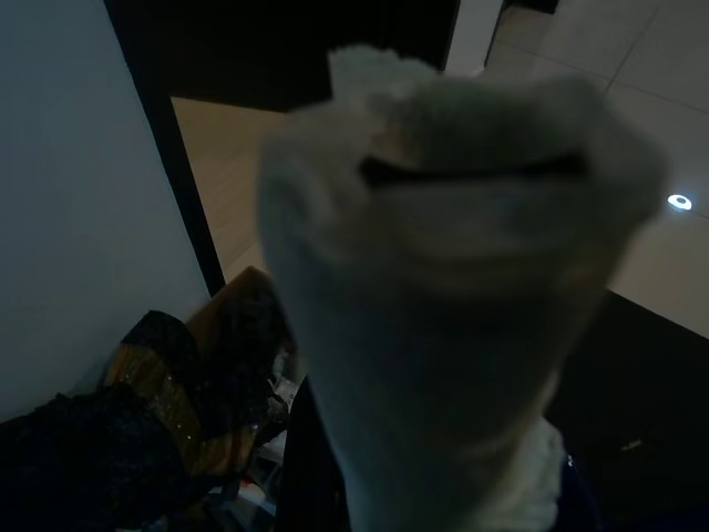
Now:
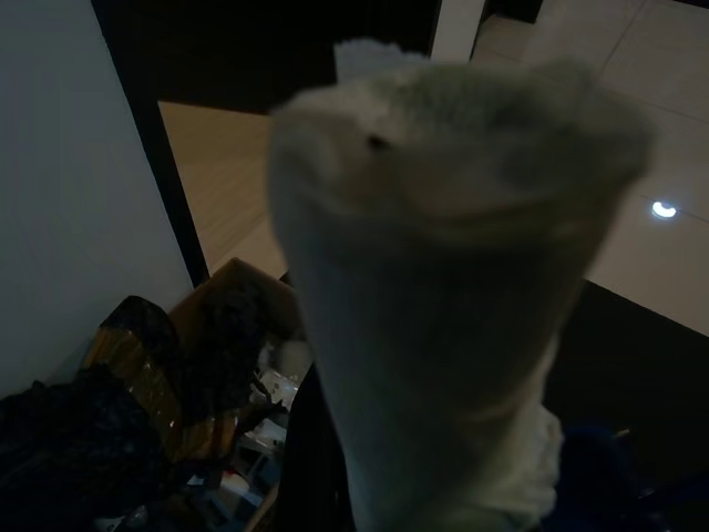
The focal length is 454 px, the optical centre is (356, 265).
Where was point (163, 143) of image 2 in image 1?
[182, 160]
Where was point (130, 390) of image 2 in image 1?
[150, 407]
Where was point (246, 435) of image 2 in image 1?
[263, 445]
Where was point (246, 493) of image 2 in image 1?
[262, 502]
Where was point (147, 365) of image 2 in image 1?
[168, 382]
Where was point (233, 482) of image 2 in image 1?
[250, 491]
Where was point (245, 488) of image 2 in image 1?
[261, 497]
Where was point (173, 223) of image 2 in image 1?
[191, 236]
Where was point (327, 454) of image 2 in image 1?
on the gripper
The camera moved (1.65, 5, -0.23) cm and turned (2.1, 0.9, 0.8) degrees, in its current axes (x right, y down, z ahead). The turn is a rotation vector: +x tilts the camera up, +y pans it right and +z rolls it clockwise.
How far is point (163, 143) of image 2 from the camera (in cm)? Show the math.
Match in image 1: (182, 160)
Lens distortion: small
Without the rotation = (182, 160) rotated by (-2.1, -0.9, -0.8) degrees = (174, 179)
Shift in y = 179 − 143 = 36 px
Pixels from centre = 179 − 265 = -86 px
Depth = (focal length × move down − pixels from centre × move ahead) ÷ shift = (454 × 5 − (-86) × (-0.23)) ÷ 36 = (2270 − 19.78) ÷ 36 = 2250.22 ÷ 36 = 62.5 cm
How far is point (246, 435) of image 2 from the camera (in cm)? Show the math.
Match in image 1: (263, 445)
Lens distortion: small
Without the rotation = (263, 445) rotated by (-2.1, -0.9, -0.8) degrees = (257, 467)
Shift in y = 467 − 435 = 32 px
Pixels from centre = 467 − 265 = 202 px
Depth = (focal length × move down − pixels from centre × move ahead) ÷ shift = (454 × 5 − 202 × (-0.23)) ÷ 32 = (2270 − (-46.46)) ÷ 32 = 2316.46 ÷ 32 = 72.4 cm
